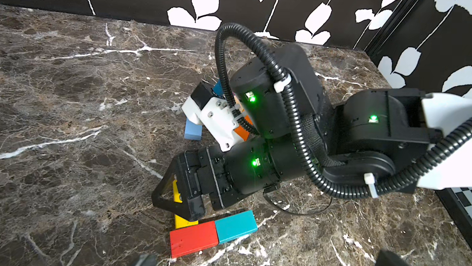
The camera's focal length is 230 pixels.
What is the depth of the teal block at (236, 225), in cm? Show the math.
True span ≈ 5.8 cm
Edge pixels: (217, 232), (255, 220)
Apparent span = √((255 - 217)² + (232 - 220)²) = 40 px
Depth = focal length × true span / apparent span = 230 × 5.8 / 40 = 33.4 cm
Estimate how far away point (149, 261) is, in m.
0.09
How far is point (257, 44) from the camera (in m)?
0.16
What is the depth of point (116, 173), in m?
0.33
